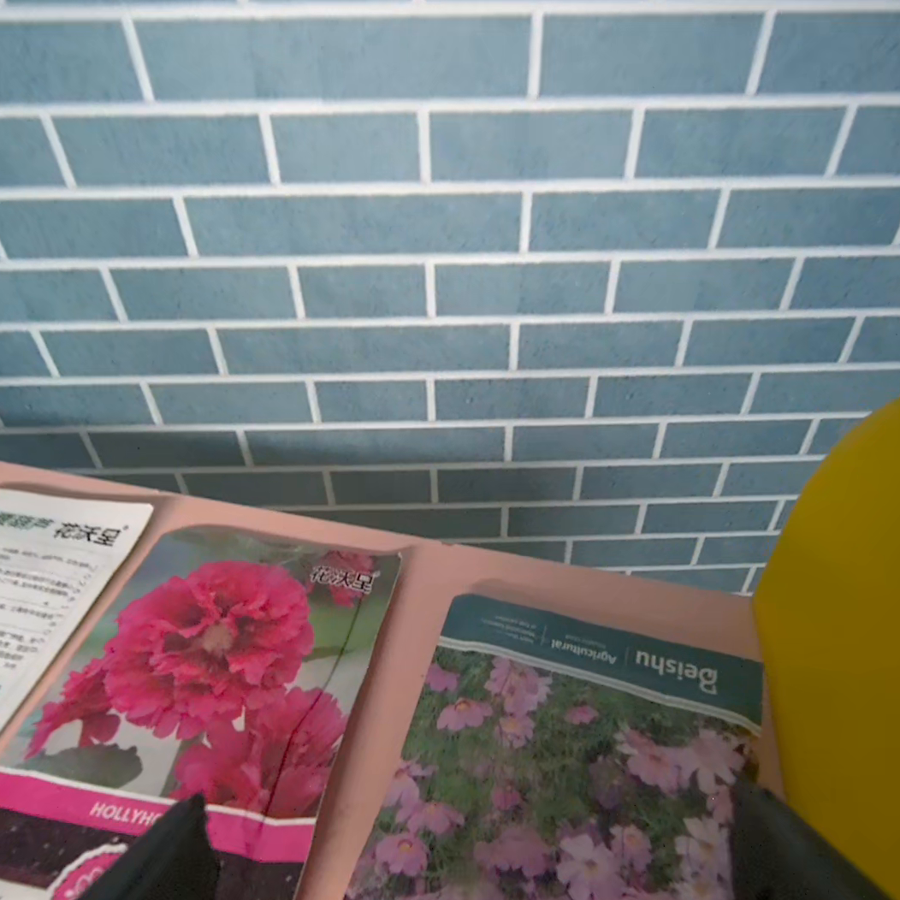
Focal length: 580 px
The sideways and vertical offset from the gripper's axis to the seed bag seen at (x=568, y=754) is 3.7 cm to the right and 7.7 cm down.
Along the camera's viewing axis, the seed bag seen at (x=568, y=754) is 19.7 cm out.
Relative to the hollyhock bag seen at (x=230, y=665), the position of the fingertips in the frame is lower.
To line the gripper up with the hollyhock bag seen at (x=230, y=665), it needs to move 8.7 cm to the left.
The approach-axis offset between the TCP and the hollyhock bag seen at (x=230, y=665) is 10.5 cm.
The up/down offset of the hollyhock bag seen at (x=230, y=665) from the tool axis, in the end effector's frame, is 6.7 cm down.
